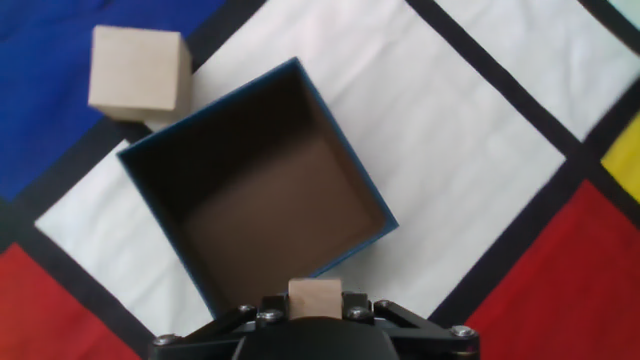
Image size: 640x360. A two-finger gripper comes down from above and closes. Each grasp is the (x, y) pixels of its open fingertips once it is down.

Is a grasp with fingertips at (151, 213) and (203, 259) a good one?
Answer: No

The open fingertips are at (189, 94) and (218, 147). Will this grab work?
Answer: Yes

